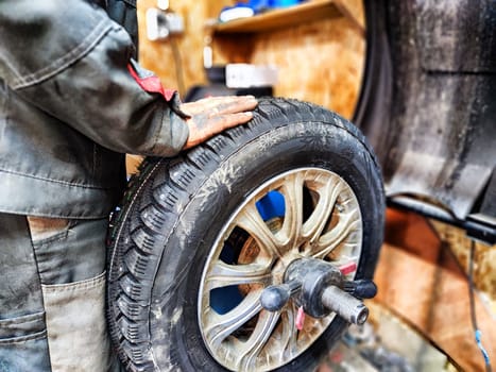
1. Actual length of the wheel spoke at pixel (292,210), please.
about 16.0 centimetres
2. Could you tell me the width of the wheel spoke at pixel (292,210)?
about 3.5 centimetres
